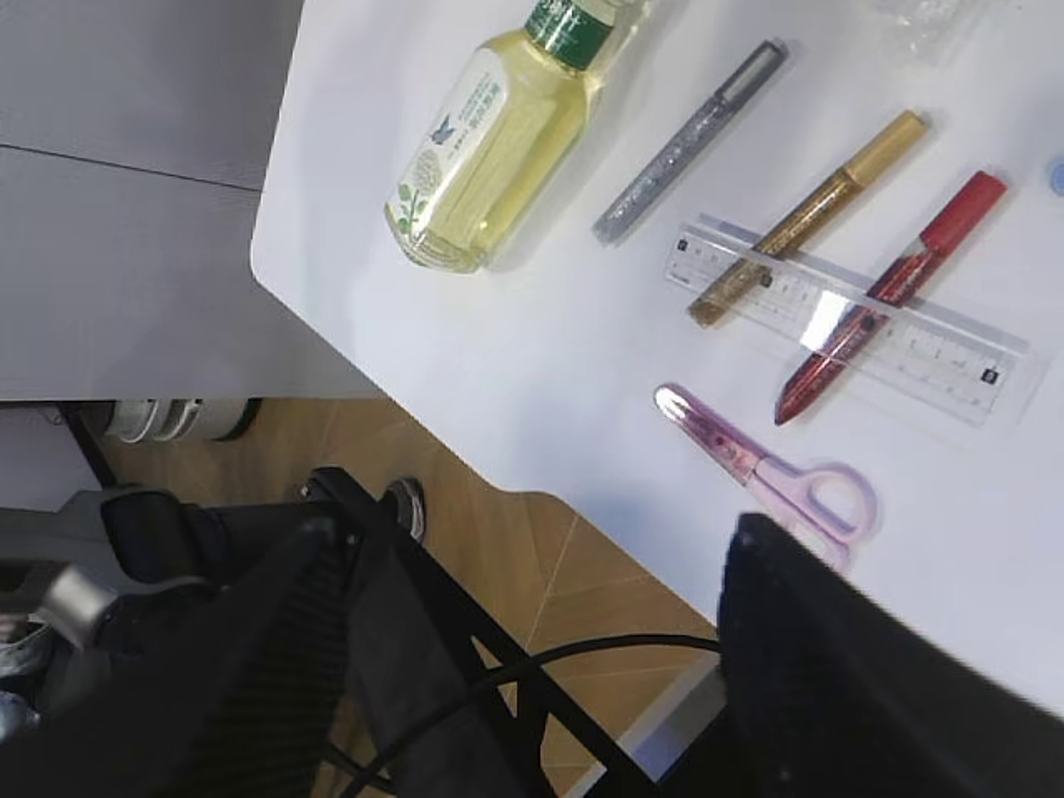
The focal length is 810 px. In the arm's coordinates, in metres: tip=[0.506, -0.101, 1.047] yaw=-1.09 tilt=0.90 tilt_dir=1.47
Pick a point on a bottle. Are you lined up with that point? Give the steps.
Bottle: at (516, 115)
Spot straight below the gripper: (1028, 443)
Error right in the image ≈ -0.227 m
Error up in the image ≈ 0.167 m
Image right, in the arm's axes = (cos(yaw), sin(yaw)) = (cos(-1.09), sin(-1.09)) = (0.462, -0.887)
Image up, in the arm's axes = (-sin(yaw), cos(yaw)) = (0.887, 0.462)
Move = error right × image right + error up × image up = -0.227 × (0.462, -0.887) + 0.167 × (0.887, 0.462) = (0.043, 0.279) m
Goal = tip + move = (0.506, -0.101) + (0.043, 0.279) = (0.549, 0.178) m
Length of the move = √(0.043² + 0.279²) = 0.282 m
Lined up (within 0.02 m)? 0.282 ≥ 0.02, so no
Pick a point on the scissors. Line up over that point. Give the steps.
Scissors: at (788, 491)
Spot straight below the gripper: (1028, 443)
Error right in the image ≈ -0.095 m
Error up in the image ≈ -0.027 m
Image right, in the arm's axes = (cos(yaw), sin(yaw)) = (cos(-1.09), sin(-1.09)) = (0.462, -0.887)
Image up, in the arm's axes = (-sin(yaw), cos(yaw)) = (0.887, 0.462)
Move = error right × image right + error up × image up = -0.095 × (0.462, -0.887) + (-0.027) × (0.887, 0.462) = (-0.068, 0.072) m
Goal = tip + move = (0.506, -0.101) + (-0.068, 0.072) = (0.438, -0.029) m
Length of the move = √((-0.068)² + 0.072²) = 0.099 m
Lined up before moving (within 0.02 m)? 0.099 ≥ 0.02, so no
